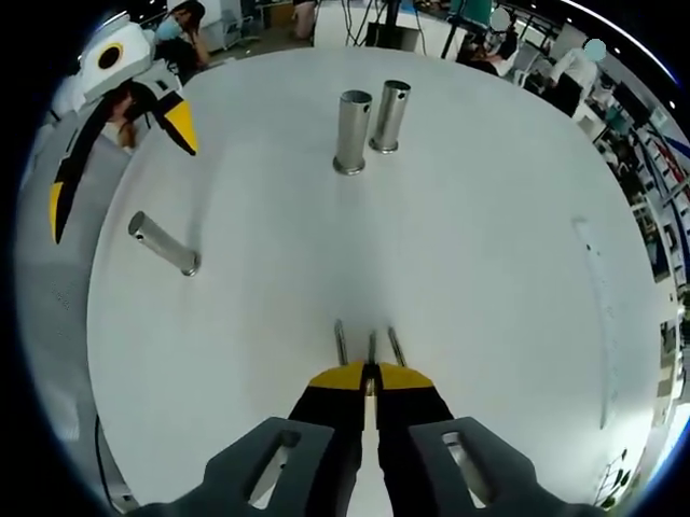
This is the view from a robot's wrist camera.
<question>Give the 3D distance separating point [328, 257] and point [480, 353].</question>
<answer>Around 11.8 centimetres, point to point.</answer>
<question>Okay, point [323, 353] versus point [328, 257]: which one's closer to the camera?</question>
<answer>point [323, 353]</answer>
<question>How far back from the lens is point [423, 307]?</question>
<answer>13.6 centimetres.</answer>
<question>please estimate depth for point [373, 207]</question>
<answer>15.8 centimetres.</answer>
<question>What is the distance between the camera and point [387, 222]?</question>
<answer>15.5 centimetres from the camera.</answer>
<question>How much distance lies between point [323, 353] and point [373, 207], point to point?</question>
<answer>Around 10.3 centimetres.</answer>
